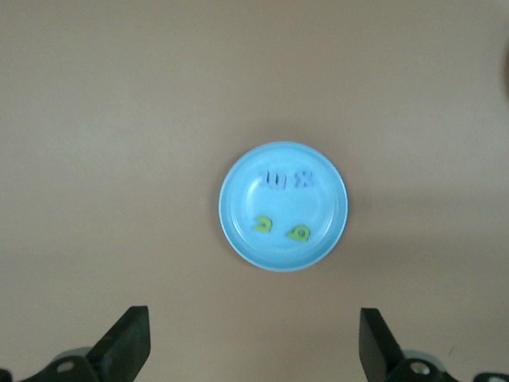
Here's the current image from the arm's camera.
**Question:** move needed by the fingertips to reach the blue plate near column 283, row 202, gripper frame
Reply in plain English.
**Answer:** To get to the blue plate: 2.0 centimetres right, 1.1 centimetres up and 41.0 centimetres forward.

